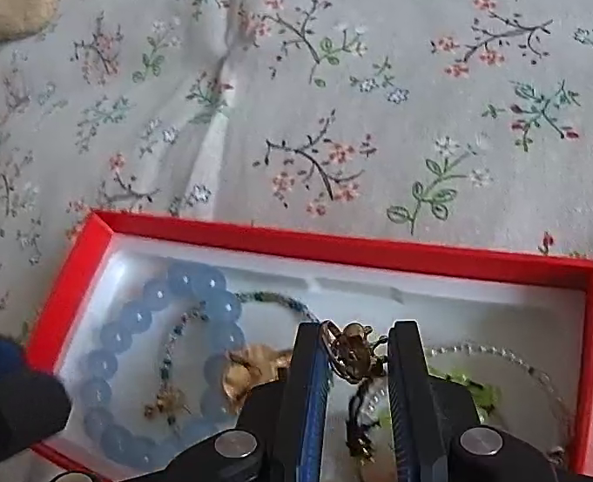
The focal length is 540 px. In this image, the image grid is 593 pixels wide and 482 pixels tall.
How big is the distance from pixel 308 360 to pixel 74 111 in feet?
0.994

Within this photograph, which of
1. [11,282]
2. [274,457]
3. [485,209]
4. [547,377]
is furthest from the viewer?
[11,282]

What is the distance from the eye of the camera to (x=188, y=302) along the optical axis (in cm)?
18.3

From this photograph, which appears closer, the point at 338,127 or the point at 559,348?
the point at 559,348

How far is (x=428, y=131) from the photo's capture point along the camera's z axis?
22.3 cm

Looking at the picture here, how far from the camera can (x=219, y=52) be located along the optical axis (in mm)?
302

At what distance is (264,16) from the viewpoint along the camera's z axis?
0.285 meters

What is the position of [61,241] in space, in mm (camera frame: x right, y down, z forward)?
(-128, 2, 272)

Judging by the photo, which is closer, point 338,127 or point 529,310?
point 529,310

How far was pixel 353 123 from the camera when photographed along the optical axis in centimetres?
24.0

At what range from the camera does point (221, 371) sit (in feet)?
0.529

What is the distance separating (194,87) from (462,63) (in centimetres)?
15.5

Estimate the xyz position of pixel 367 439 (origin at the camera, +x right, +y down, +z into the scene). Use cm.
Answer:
(1.8, 5.3, 13.5)

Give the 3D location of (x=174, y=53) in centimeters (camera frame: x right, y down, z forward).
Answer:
(-8.0, -11.7, 32.1)

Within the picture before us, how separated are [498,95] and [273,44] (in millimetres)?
125

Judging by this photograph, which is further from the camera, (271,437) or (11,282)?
(11,282)

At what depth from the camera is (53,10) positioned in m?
0.393

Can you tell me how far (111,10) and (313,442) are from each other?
0.355 meters

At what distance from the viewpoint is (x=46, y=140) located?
0.327 metres

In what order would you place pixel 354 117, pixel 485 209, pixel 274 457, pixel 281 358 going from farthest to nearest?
pixel 354 117 → pixel 485 209 → pixel 281 358 → pixel 274 457

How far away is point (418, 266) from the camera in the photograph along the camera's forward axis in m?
0.152

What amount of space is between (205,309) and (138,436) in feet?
0.160

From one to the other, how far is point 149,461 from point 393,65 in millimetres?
206
